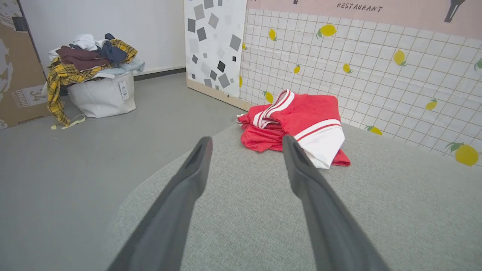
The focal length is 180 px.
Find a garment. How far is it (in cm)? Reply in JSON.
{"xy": [302, 116], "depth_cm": 36.2}
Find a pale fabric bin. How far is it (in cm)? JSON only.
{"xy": [96, 95], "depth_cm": 107.0}
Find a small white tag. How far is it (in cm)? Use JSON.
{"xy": [122, 86], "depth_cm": 112.8}
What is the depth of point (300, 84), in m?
1.02
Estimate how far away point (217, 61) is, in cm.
130.5
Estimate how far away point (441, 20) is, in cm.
61.6
